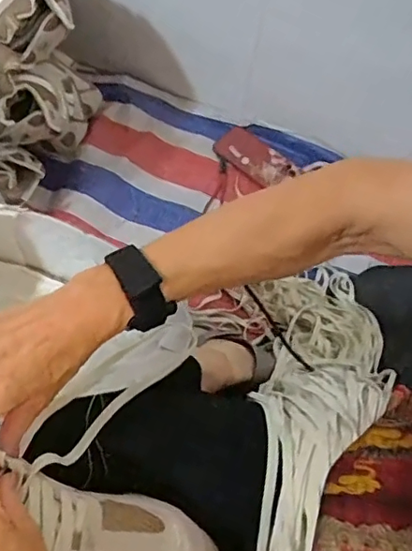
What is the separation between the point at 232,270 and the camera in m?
0.36

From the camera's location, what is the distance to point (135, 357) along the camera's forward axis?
48.0 cm

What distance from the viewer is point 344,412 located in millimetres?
437

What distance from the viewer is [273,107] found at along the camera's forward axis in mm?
1019

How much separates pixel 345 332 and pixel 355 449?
0.41 metres

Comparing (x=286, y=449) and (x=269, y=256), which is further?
(x=286, y=449)

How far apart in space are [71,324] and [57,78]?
22.70 inches

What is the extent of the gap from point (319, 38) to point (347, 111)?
16.4 cm

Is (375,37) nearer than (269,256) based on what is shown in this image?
No

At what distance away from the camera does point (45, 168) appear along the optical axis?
2.890 ft

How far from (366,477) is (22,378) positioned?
225 mm

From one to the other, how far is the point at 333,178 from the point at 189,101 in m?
0.73

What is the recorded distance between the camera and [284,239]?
35.4cm

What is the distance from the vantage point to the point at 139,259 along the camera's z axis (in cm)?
35.7

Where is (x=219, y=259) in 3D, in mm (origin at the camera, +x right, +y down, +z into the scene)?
(8, -11, 357)

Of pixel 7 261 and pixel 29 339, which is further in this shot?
pixel 7 261

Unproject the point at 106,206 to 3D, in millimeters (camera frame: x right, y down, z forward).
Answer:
(-169, -116, 907)

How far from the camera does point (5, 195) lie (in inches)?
31.61

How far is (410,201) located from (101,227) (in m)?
0.64

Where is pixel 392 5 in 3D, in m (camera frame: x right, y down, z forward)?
(0.249, -0.362, 0.736)

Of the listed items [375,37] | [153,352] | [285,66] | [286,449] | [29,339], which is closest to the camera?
[29,339]

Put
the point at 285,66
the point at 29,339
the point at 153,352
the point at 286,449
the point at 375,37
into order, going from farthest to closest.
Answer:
the point at 285,66
the point at 375,37
the point at 153,352
the point at 286,449
the point at 29,339

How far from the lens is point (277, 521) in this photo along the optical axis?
0.42 metres
